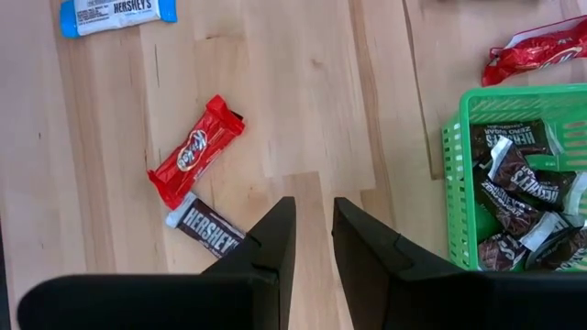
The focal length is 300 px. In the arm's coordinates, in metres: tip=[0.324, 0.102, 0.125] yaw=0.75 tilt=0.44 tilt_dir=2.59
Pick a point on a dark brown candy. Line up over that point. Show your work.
Dark brown candy: at (194, 218)
Spot straight below the gripper: (326, 196)
Error right in the image ≈ -0.103 m
Error up in the image ≈ -0.017 m
Image right, in the arm's axes = (cos(yaw), sin(yaw)) = (cos(0.75), sin(0.75)) = (0.732, 0.682)
Image up, in the arm's axes = (-sin(yaw), cos(yaw)) = (-0.682, 0.732)
Move = error right × image right + error up × image up = -0.103 × (0.732, 0.682) + (-0.017) × (-0.682, 0.732) = (-0.064, -0.083) m
Goal = tip + move = (0.324, 0.102) + (-0.064, -0.083) = (0.260, 0.019) m
Length of the move = √((-0.064)² + (-0.083)²) = 0.105 m
Already lined up (within 0.02 m)? 0.105 ≥ 0.02, so no
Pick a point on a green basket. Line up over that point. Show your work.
Green basket: at (555, 104)
Spot straight below the gripper: (326, 196)
Error right in the image ≈ 0.151 m
Error up in the image ≈ 0.064 m
Image right, in the arm's axes = (cos(yaw), sin(yaw)) = (cos(0.75), sin(0.75)) = (0.732, 0.682)
Image up, in the arm's axes = (-sin(yaw), cos(yaw)) = (-0.682, 0.732)
Move = error right × image right + error up × image up = 0.151 × (0.732, 0.682) + 0.064 × (-0.682, 0.732) = (0.067, 0.150) m
Goal = tip + move = (0.324, 0.102) + (0.067, 0.150) = (0.391, 0.252) m
Length of the move = √(0.067² + 0.150²) = 0.164 m
Already lined up (within 0.02 m)? 0.164 ≥ 0.02, so no
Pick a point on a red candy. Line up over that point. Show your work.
Red candy: at (218, 127)
Spot straight below the gripper: (326, 196)
Error right in the image ≈ -0.083 m
Error up in the image ≈ 0.054 m
Image right, in the arm's axes = (cos(yaw), sin(yaw)) = (cos(0.75), sin(0.75)) = (0.732, 0.682)
Image up, in the arm's axes = (-sin(yaw), cos(yaw)) = (-0.682, 0.732)
Move = error right × image right + error up × image up = -0.083 × (0.732, 0.682) + 0.054 × (-0.682, 0.732) = (-0.098, -0.017) m
Goal = tip + move = (0.324, 0.102) + (-0.098, -0.017) = (0.226, 0.085) m
Length of the move = √((-0.098)² + (-0.017)²) = 0.099 m
Already lined up (within 0.02 m)? 0.099 ≥ 0.02, so no
